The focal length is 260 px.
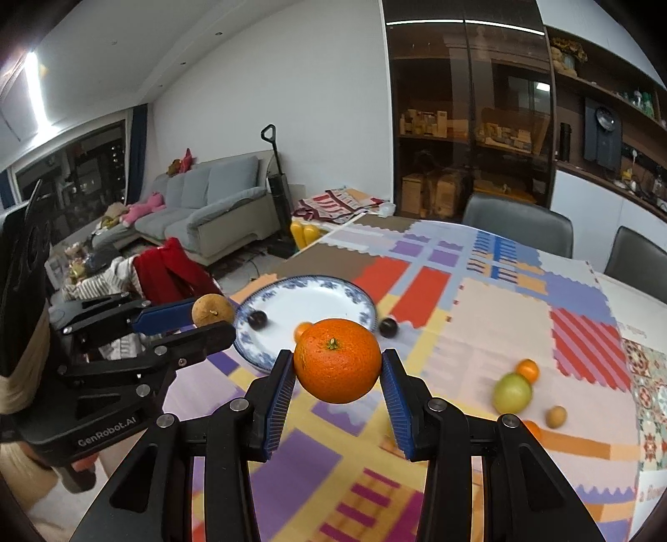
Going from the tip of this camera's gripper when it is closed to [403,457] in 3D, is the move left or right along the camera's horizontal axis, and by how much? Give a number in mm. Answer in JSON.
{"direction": "right", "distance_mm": 63}

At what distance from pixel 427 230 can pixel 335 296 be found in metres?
0.380

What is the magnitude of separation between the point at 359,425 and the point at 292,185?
216.0 cm

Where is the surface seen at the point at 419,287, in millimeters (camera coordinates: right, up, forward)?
(146, 1, 442)

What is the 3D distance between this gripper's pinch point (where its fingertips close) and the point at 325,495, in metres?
0.163

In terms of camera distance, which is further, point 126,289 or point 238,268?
point 238,268

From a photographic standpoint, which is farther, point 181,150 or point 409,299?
point 181,150

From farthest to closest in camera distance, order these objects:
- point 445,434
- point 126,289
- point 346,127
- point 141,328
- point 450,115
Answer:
point 346,127
point 450,115
point 126,289
point 141,328
point 445,434

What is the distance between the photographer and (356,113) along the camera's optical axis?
1467 mm

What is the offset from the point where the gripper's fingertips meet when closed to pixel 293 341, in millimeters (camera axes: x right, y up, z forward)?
(-63, -38, 218)

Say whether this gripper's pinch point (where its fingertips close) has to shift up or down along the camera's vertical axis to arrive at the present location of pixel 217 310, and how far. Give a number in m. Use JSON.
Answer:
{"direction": "up", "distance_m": 0.023}

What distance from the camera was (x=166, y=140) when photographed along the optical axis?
2.893 meters

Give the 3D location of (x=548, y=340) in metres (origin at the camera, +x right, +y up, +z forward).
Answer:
(0.330, -0.083, 0.297)

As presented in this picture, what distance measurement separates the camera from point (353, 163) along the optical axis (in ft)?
5.571

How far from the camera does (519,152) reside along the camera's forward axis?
0.869 m

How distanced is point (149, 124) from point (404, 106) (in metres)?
4.396

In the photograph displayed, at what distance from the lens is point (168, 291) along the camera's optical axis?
521 mm

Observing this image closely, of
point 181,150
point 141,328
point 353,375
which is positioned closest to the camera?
point 353,375

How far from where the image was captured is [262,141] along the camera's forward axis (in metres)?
2.007

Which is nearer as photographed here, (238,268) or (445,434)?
(445,434)

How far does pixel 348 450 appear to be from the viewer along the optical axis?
0.219 meters

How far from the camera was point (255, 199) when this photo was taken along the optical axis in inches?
77.17

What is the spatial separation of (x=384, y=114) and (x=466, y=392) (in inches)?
66.39

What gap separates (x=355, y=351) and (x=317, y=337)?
0.058 feet

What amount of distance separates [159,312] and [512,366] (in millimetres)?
387

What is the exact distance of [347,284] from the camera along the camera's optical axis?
0.440 m

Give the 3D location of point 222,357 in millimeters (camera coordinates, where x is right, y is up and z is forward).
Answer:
(-163, -99, 328)
